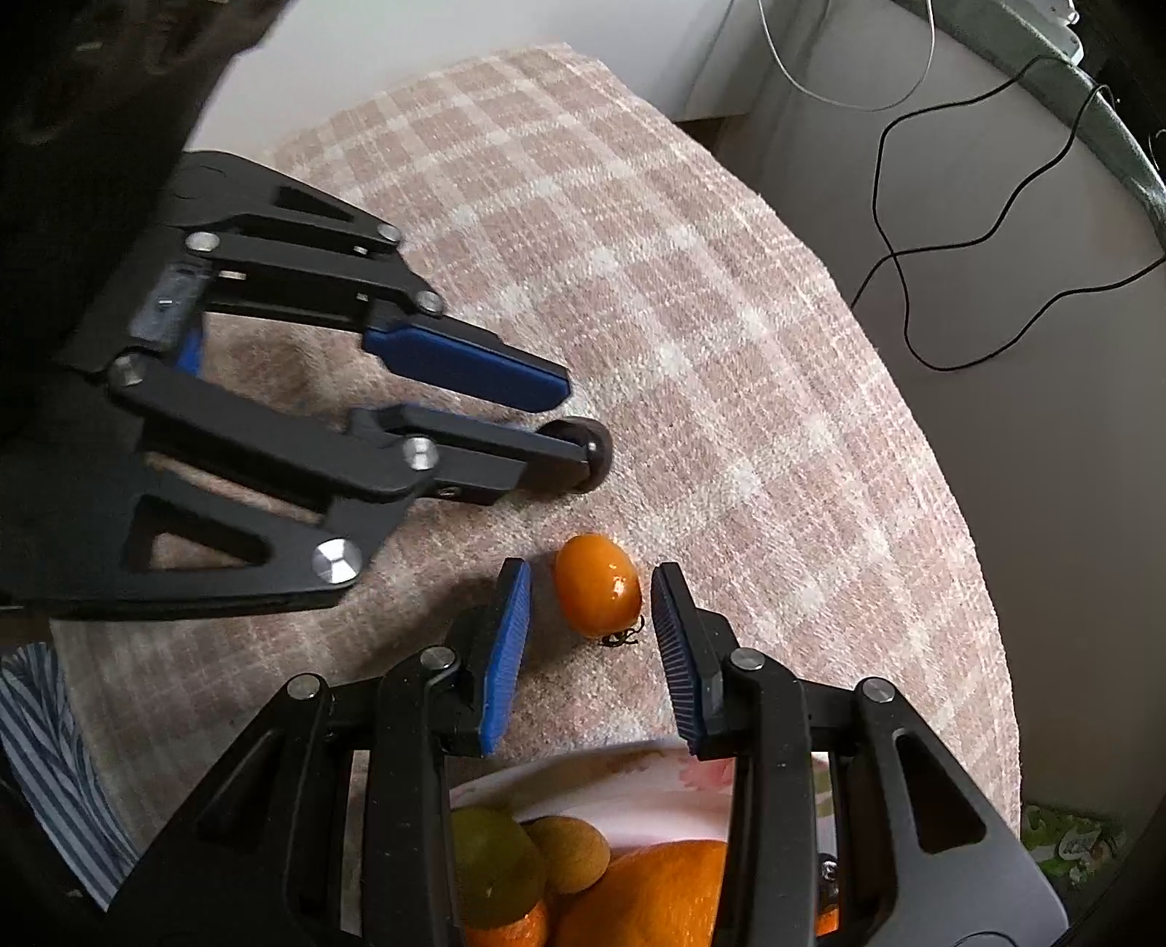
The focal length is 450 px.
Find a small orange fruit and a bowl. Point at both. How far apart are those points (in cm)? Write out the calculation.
Small orange fruit: at (597, 583), depth: about 10.9 cm
Bowl: at (628, 789), depth: about 9.7 cm
Gap in the image plane: about 5.9 cm
Depth gap = 10.9 - 9.7 = 1.2 cm
Straight-line distance = sqrt(gap in the image plane^2 + depth gap^2) = sqrt(5.9^2 + 1.2^2) = 6.0 cm
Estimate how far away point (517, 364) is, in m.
0.12
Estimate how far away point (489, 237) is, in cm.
15.9
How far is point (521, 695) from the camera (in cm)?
12.2
